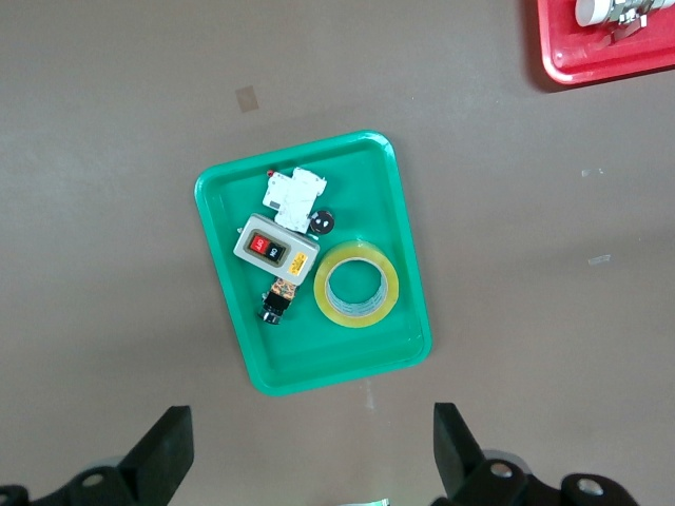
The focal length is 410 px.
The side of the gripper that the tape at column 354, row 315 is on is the right.
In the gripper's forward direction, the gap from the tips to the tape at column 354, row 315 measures 15.2 inches.
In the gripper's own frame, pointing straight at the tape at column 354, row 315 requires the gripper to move down.
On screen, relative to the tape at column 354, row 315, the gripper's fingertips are lower.
